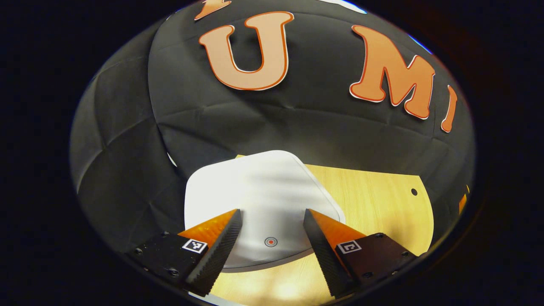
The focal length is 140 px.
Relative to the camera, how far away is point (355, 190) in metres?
0.521

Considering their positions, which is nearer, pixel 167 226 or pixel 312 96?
pixel 312 96

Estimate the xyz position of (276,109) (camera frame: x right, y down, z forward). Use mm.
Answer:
(16, -188, 463)

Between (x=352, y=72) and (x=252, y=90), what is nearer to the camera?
(x=352, y=72)

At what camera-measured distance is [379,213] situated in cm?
40.2

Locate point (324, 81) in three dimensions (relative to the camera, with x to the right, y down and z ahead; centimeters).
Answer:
(16.3, -25.9, 33.9)

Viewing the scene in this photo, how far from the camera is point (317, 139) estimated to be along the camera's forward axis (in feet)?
1.699

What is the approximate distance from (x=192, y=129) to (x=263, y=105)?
0.389 meters

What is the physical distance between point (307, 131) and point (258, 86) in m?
0.261

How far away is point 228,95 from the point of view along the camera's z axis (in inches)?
18.16

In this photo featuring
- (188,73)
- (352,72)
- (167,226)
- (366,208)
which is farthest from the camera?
(167,226)

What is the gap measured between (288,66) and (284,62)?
0.022m

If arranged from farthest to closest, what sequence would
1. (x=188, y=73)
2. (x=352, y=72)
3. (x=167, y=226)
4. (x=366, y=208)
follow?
1. (x=167, y=226)
2. (x=366, y=208)
3. (x=188, y=73)
4. (x=352, y=72)

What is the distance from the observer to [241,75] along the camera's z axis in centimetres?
38.8

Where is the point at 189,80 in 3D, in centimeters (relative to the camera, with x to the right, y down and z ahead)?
(-34.2, -35.7, 40.9)

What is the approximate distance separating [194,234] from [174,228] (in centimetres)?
78.9

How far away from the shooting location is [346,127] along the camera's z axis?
1.436 feet

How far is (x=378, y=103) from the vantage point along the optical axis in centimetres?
32.4

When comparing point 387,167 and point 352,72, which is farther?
point 387,167

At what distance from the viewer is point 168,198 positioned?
0.599 m

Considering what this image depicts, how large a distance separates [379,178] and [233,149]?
78.9 cm

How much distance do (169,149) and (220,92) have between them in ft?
1.582

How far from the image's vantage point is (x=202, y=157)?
0.711 metres
